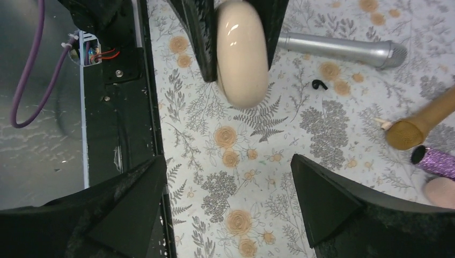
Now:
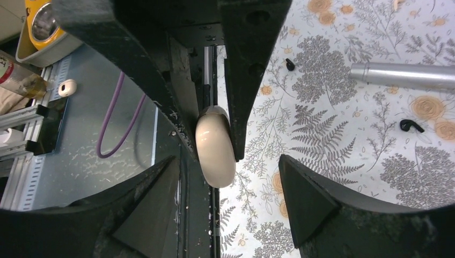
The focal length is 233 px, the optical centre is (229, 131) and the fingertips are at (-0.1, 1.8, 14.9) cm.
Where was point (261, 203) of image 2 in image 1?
[205, 158]
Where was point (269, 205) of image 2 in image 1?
[213, 158]
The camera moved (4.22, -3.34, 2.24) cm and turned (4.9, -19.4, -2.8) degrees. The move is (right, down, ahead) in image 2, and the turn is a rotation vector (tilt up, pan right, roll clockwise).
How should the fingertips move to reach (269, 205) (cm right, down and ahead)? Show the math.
In image 1: (213, 158)
Lens distortion: small
Corrected for the turn = (213, 158) rotated by (-4.9, 19.4, 2.8) degrees = (292, 181)
Disparity in y = 181 − 205 = -24 px
Pixels from centre = 181 − 131 = 50 px
Depth = (focal length × move down − pixels from centre × move ahead) / disparity = (233 × (-3.34) − 50 × 2.24) / (-24) = (-778.22 − 112) / (-24) = -890.22 / (-24) = 37.1 cm
Right of the camera = (x − centre x) × depth / focal length = (269 − 229) × 37.1 / 233 = 6.4 cm
Down from the camera = (y − centre y) × depth / focal length = (205 − 131) × 37.1 / 233 = 11.8 cm
Offset = (right, down, depth) − fingertips = (6.4, 11.8, 37.1) − (-0.1, 1.8, 14.9) = (6.5, 10.0, 22.2) cm
Would the fingertips close on that exact spot? no
